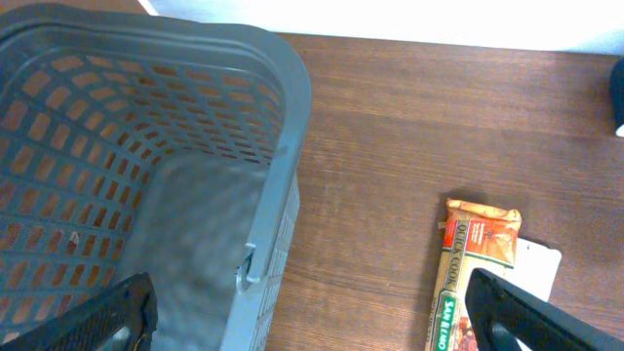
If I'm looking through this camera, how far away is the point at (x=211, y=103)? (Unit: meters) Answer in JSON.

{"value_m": 0.340}

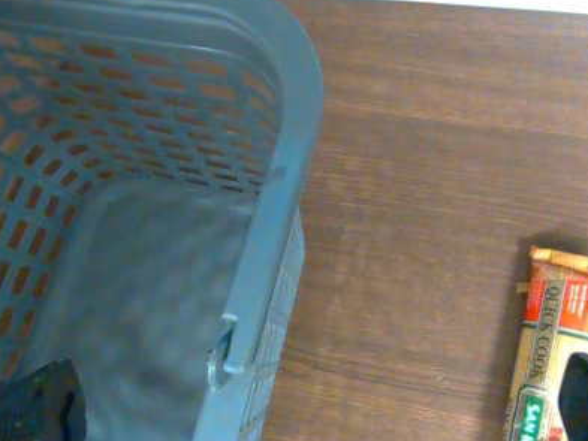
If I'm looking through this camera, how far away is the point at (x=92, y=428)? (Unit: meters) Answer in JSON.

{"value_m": 0.442}

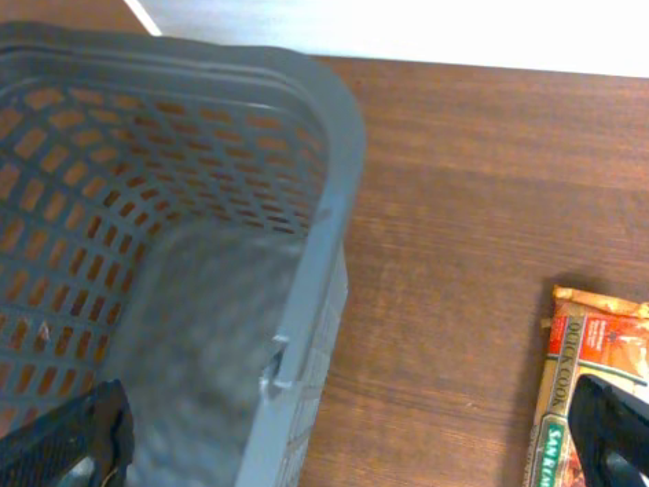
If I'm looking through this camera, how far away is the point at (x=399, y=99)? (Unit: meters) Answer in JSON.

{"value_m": 0.561}

